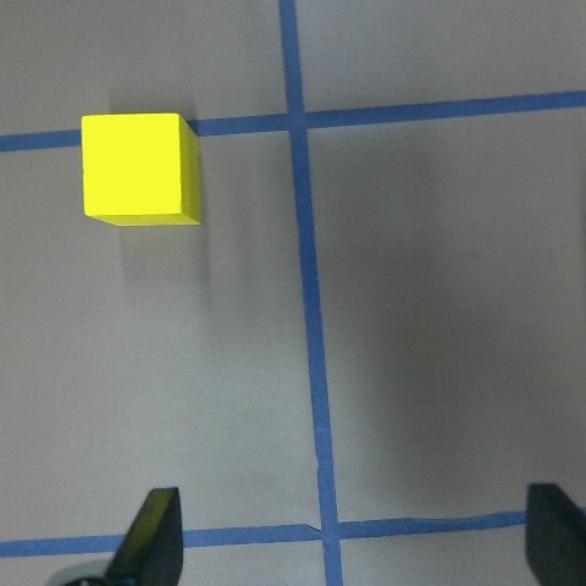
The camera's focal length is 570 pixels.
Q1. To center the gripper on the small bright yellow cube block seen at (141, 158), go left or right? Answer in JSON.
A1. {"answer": "left"}

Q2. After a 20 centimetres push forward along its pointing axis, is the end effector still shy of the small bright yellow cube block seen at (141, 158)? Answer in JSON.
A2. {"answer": false}

